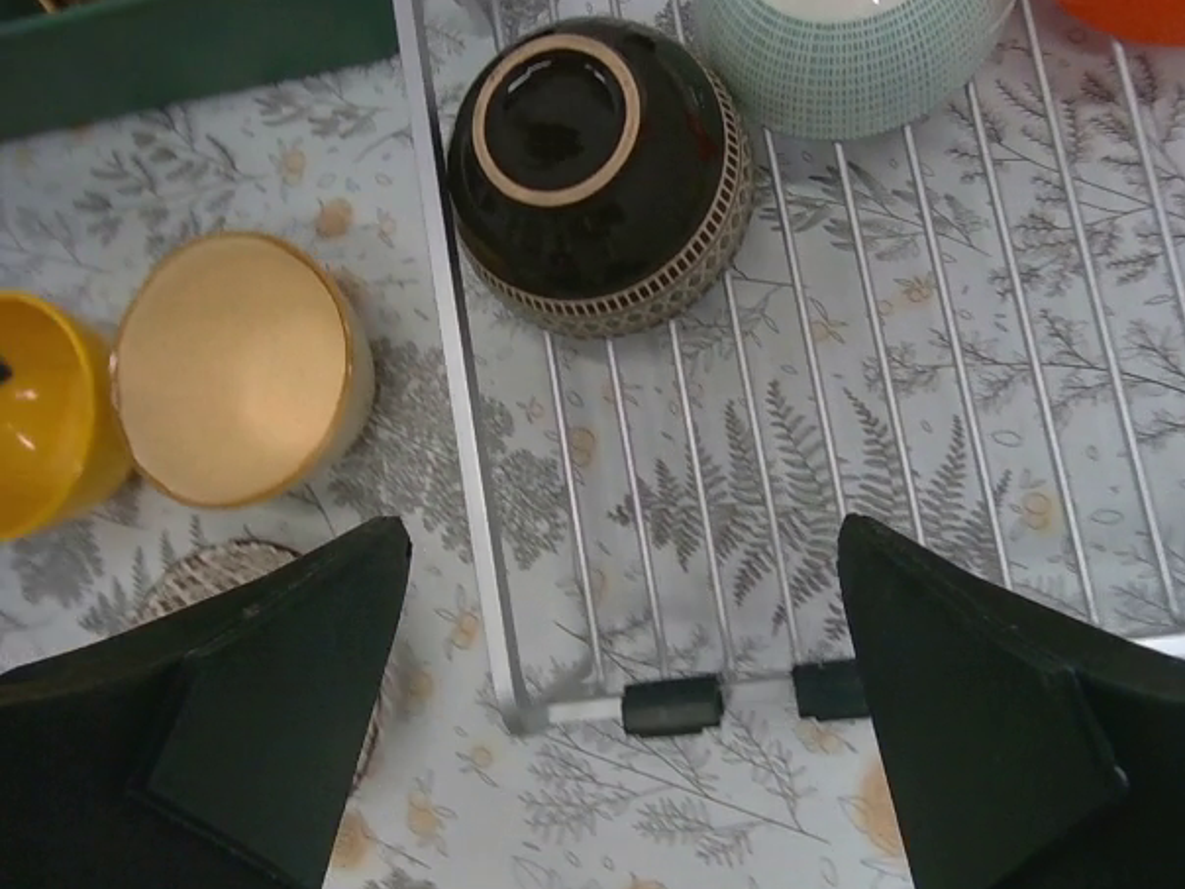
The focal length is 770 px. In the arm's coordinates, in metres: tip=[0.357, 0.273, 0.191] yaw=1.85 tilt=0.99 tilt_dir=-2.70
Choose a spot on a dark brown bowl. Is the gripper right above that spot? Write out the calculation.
Dark brown bowl: at (595, 173)
Spot straight below the gripper: (728, 523)
Error right in the picture ≈ -0.024 m
Error up in the picture ≈ 0.104 m
Picture right, in the arm's axes = (cos(yaw), sin(yaw)) = (cos(1.85), sin(1.85)) = (-0.276, 0.961)
Picture up, in the arm's axes = (-sin(yaw), cos(yaw)) = (-0.961, -0.276)
Move = error right · picture right + error up · picture up = -0.024 · (-0.276, 0.961) + 0.104 · (-0.961, -0.276) = (-0.093, -0.052) m
New position = tip + move = (0.357, 0.273) + (-0.093, -0.052) = (0.264, 0.221) m
Length of the move = √((-0.093)² + (-0.052)²) = 0.107 m
Lined up (within 0.02 m)? 0.107 ≥ 0.02, so no
